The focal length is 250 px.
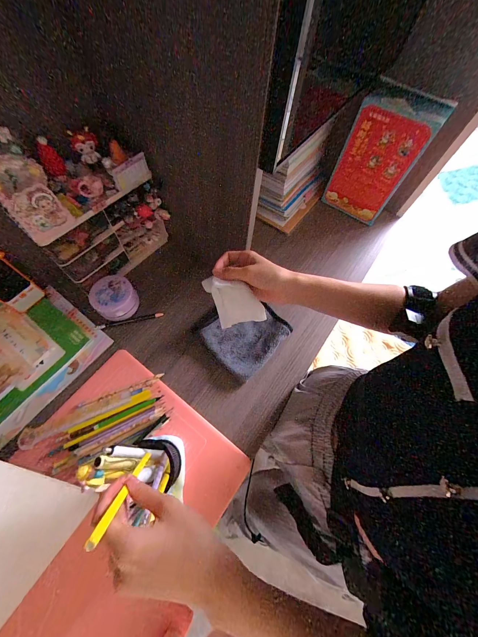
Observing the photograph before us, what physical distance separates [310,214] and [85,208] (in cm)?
54.6

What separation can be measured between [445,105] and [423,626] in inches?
28.06

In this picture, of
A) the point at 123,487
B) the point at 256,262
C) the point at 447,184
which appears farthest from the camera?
the point at 447,184

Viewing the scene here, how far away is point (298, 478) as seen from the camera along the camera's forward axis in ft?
1.25

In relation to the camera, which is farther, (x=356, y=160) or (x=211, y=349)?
(x=356, y=160)

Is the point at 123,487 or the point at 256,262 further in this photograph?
the point at 256,262

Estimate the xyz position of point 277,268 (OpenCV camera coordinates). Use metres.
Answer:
(0.051, -0.067, 0.338)

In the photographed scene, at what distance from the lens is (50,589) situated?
36.6cm

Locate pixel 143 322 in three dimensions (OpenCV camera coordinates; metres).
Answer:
(-0.201, 0.007, 0.526)

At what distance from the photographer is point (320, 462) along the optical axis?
33.7cm

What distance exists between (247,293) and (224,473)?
30.0 centimetres

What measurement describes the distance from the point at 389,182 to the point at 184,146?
47.5 cm

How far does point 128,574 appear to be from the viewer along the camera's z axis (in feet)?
0.64

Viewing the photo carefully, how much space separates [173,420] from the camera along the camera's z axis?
45.1cm

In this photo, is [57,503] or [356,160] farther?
[356,160]

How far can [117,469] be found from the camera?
0.32 meters

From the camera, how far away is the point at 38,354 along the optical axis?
1.519 ft

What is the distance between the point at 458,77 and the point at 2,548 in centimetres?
100.8

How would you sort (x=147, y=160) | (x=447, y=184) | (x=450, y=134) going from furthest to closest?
(x=447, y=184), (x=450, y=134), (x=147, y=160)

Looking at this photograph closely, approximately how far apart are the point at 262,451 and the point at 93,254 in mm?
473

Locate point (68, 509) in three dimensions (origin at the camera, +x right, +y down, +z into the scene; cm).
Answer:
(-24.3, 27.0, 36.9)

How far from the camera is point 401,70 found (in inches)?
16.63

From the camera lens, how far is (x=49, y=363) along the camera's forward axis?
46.9 cm
